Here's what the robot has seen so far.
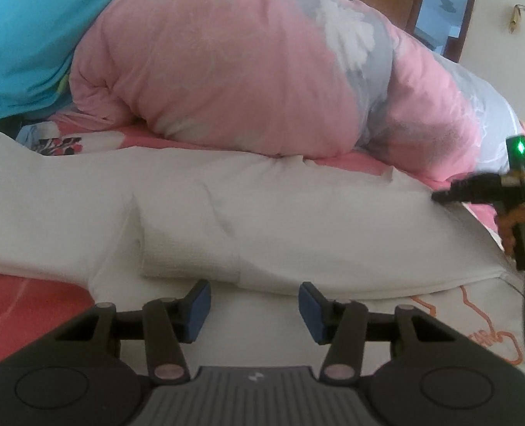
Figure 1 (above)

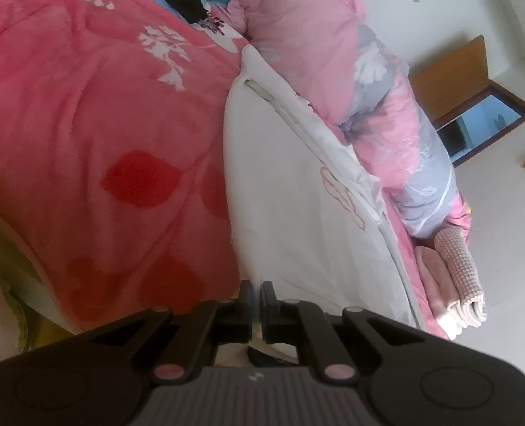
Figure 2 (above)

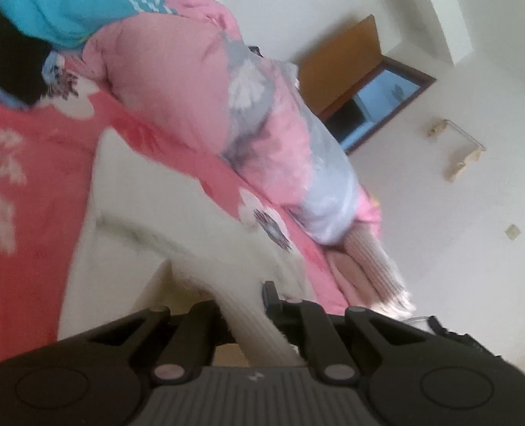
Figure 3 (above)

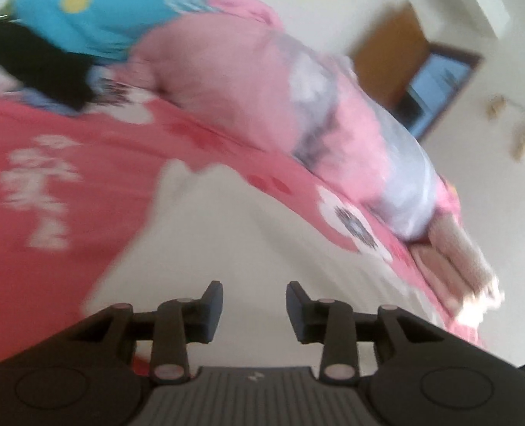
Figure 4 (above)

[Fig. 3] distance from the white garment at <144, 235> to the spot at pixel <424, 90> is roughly 259.9 cm
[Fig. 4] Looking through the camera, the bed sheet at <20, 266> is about 12.7 cm away.
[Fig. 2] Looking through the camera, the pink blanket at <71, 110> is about 13.7 cm away.
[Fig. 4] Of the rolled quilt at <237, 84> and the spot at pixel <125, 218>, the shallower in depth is the spot at pixel <125, 218>.
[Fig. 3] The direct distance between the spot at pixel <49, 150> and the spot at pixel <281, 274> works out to 44.9 cm.
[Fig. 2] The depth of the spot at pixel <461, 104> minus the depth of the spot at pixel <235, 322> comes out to 221.3 cm.
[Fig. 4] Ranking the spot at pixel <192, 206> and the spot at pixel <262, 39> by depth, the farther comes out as the spot at pixel <262, 39>.
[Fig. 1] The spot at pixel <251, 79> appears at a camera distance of 28.3 cm.
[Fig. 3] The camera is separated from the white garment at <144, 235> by 29.9 cm.
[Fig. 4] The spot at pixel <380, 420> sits 4.1 cm from the camera.
